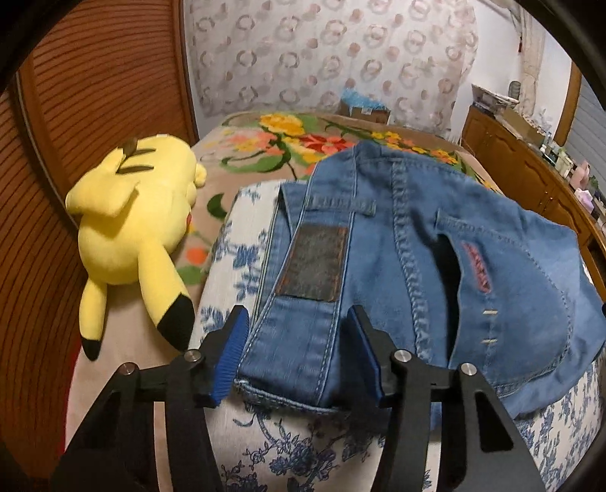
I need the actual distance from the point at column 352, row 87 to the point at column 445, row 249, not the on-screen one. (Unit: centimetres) 182.6 centimetres
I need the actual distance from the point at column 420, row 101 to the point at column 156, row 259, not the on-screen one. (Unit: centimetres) 205.4 centimetres
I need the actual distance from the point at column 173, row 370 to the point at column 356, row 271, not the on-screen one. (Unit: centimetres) 11.5 centimetres
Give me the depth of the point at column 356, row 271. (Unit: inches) 5.6 inches
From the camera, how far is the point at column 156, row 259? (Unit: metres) 0.290 metres
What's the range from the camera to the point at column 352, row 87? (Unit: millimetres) 1422 millimetres
